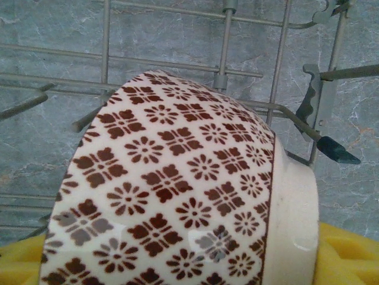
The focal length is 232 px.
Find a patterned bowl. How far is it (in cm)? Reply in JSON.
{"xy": [177, 202], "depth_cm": 5.5}
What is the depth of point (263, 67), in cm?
21.8
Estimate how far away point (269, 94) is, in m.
0.22
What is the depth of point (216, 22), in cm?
20.7
